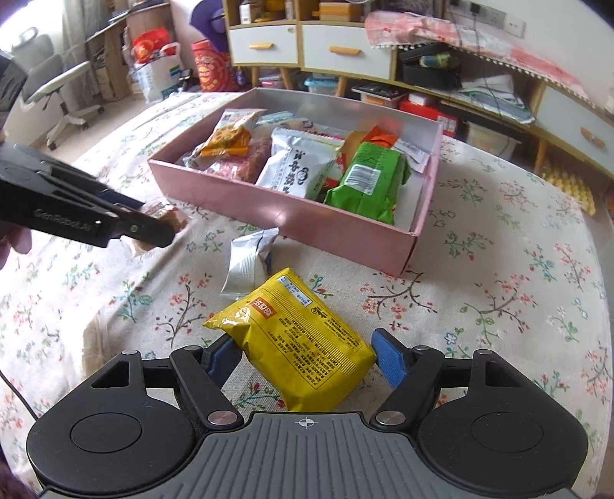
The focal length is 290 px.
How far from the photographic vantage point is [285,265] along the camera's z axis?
0.686ft

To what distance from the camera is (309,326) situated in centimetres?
12.4

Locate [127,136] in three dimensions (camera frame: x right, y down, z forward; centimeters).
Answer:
(-30.5, -21.6, 37.9)

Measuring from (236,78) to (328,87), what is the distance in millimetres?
579

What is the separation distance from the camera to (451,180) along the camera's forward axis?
0.272 metres

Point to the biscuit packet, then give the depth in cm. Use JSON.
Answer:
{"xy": [175, 218], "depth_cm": 18.9}

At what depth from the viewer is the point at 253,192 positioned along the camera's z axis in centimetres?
20.1

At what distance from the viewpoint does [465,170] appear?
11.09 inches

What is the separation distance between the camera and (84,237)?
0.108 meters

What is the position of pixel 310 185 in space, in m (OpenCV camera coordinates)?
(0.002, -0.059, 0.209)

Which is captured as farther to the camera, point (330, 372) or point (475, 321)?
point (475, 321)

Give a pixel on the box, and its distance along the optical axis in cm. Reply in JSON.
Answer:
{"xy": [291, 214], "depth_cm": 20.1}

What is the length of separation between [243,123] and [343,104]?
135 mm

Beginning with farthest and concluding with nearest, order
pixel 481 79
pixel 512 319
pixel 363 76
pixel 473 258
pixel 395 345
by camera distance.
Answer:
pixel 363 76, pixel 481 79, pixel 473 258, pixel 512 319, pixel 395 345

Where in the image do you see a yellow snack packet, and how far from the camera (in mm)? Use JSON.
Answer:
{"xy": [299, 345], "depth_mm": 118}

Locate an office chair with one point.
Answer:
(54, 83)

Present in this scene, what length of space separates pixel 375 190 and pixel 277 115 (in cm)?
17.9

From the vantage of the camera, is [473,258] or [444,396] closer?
[444,396]

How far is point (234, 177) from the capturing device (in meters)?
0.234

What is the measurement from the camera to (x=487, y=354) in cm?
7.8

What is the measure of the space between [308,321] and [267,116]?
259mm
